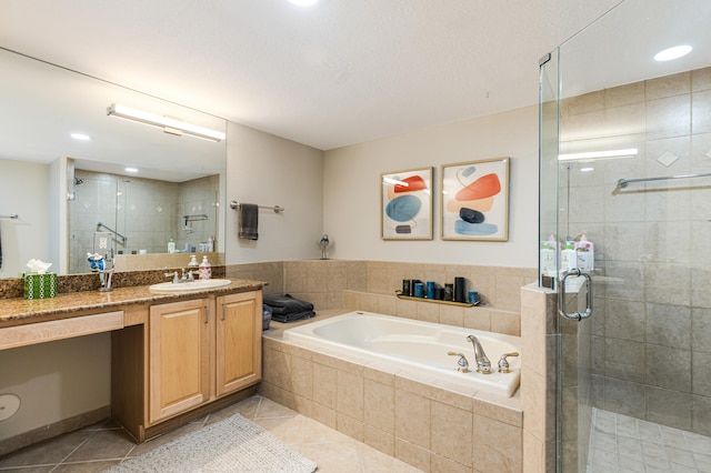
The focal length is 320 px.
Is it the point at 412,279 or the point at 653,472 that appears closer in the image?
the point at 653,472

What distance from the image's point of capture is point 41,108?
2029 mm

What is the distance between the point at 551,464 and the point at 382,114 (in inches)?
105

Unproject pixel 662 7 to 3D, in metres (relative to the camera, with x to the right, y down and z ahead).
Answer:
(1.51, -1.13, 1.57)

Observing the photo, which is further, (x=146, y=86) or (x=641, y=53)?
(x=146, y=86)

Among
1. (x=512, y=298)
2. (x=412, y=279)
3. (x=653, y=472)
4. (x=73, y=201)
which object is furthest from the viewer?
(x=412, y=279)

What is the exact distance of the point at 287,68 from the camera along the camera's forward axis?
2.08 meters

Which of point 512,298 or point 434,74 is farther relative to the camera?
point 512,298

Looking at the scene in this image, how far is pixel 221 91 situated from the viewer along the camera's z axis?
2.40 meters

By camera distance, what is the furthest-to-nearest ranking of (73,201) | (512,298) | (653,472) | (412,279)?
(412,279), (512,298), (73,201), (653,472)

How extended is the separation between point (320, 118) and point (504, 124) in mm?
1651

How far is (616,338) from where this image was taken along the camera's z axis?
2172 mm

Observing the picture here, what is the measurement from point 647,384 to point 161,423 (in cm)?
316

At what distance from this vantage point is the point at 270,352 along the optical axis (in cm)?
257

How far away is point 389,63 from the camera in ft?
6.66

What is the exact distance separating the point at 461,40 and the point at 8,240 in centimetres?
291

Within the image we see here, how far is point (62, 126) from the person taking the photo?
6.93 feet

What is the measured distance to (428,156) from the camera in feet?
10.6

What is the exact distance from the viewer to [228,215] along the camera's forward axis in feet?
9.97

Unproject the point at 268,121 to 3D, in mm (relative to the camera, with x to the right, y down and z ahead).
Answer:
(-837, -1103, 3057)

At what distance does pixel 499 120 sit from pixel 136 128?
2992mm

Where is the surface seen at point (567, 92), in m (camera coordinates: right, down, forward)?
(1.37, -0.93, 2.06)

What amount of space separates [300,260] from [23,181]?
90.9 inches
